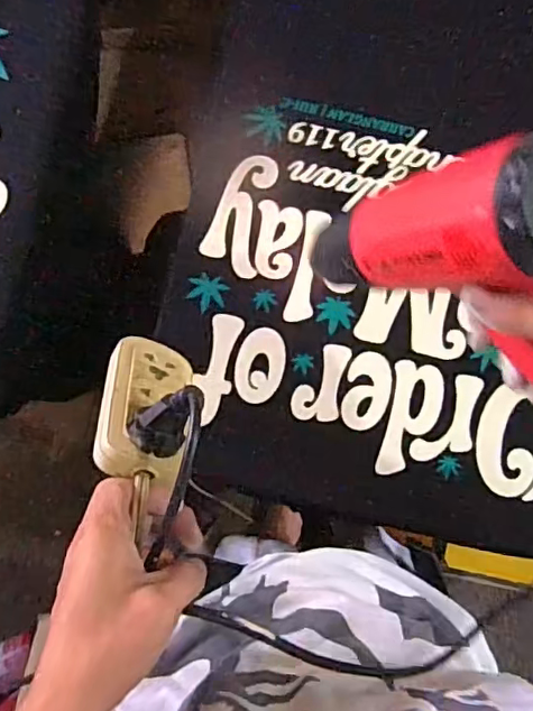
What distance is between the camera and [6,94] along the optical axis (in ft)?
1.907

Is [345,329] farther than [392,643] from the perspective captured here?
Yes

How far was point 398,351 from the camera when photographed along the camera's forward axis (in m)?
0.553

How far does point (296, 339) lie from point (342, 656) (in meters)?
0.256

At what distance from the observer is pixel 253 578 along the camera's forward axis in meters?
0.502

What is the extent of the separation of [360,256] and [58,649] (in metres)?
0.277

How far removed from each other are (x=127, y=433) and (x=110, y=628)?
111 mm

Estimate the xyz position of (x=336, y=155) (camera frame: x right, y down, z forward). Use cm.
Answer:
(6.6, -18.5, 57.3)

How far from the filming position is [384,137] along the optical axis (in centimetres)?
57.4

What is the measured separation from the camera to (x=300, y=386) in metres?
0.552

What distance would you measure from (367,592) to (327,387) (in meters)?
0.171

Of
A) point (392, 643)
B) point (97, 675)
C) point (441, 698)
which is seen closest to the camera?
point (97, 675)

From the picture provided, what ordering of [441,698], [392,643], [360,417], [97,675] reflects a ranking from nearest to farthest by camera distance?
[97,675], [441,698], [392,643], [360,417]

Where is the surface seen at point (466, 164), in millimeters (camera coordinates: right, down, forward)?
(107, -102, 327)

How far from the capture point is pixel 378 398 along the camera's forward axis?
55.0cm

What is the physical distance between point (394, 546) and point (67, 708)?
38.4 centimetres

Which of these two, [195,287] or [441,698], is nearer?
[441,698]

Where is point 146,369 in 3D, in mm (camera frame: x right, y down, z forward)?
(-81, 9, 435)

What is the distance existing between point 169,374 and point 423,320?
23.8 cm

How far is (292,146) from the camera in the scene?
22.58 inches

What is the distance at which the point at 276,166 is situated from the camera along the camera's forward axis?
1.875 ft

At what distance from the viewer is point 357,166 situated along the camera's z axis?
22.54 inches
